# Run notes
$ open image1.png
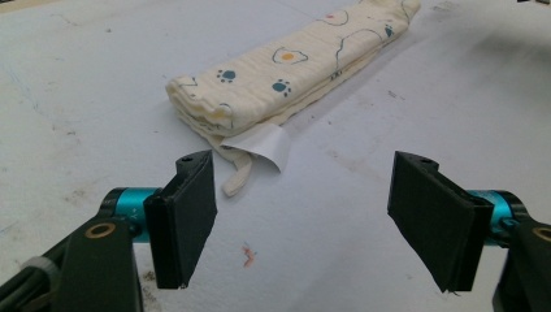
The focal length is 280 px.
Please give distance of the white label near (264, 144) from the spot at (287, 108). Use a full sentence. The distance of the white label near (264, 144) from the spot at (287, 108) is about 42 mm.
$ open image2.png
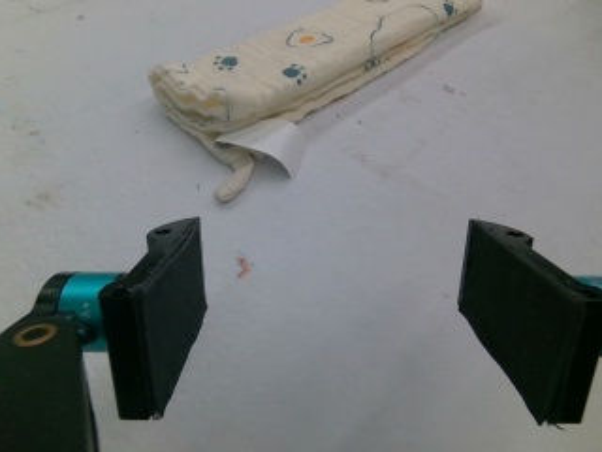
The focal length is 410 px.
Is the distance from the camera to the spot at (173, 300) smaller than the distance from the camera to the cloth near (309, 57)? Yes.
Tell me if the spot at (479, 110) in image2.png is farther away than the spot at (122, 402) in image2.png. Yes.
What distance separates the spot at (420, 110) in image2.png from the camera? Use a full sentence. The distance between the camera and the spot at (420, 110) in image2.png comes out to 259 mm.
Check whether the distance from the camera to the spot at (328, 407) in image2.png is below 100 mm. No.
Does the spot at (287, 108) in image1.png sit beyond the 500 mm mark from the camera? No.
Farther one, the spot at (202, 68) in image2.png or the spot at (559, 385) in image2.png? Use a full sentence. Of the spot at (202, 68) in image2.png and the spot at (559, 385) in image2.png, the one with the larger depth is the spot at (202, 68) in image2.png.
